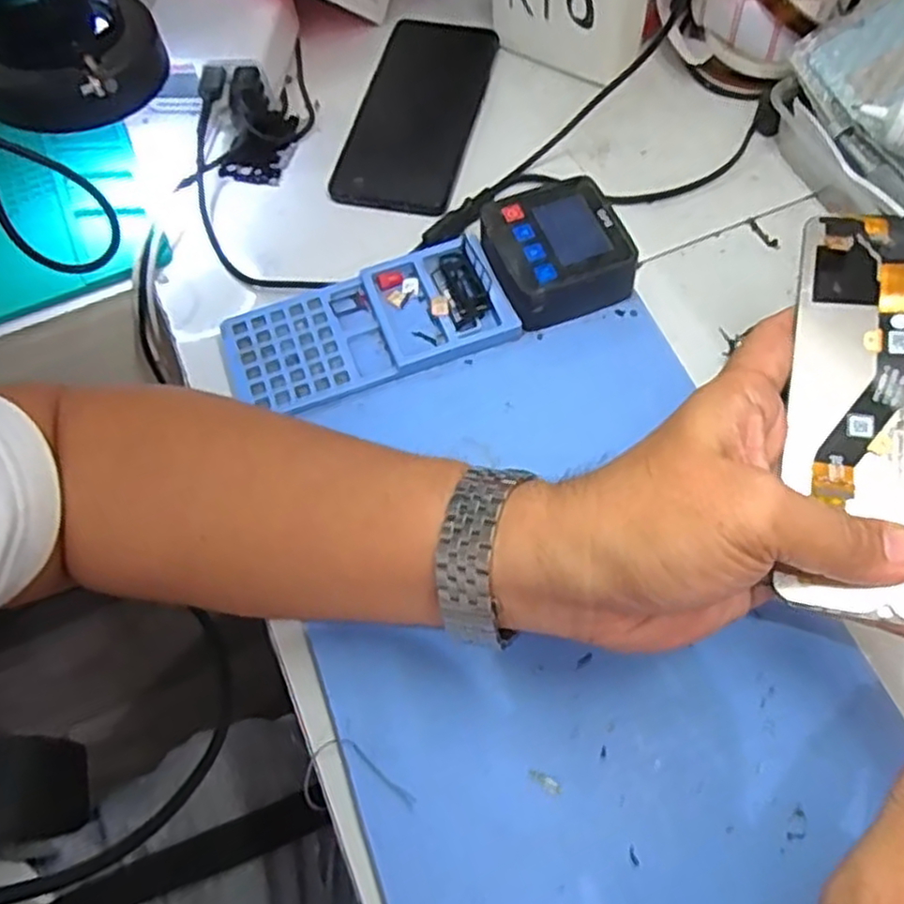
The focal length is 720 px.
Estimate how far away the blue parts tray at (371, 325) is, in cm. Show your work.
Opposite edges: (229, 381), (498, 284)
Real size ~ 15.3 cm
Size in the image = sqrt((498 - 229)**2 + (381 - 284)**2) = 286 px
Distance = focal length * real size / size in the image = 720 * 15.3 / 286 = 38.5 cm
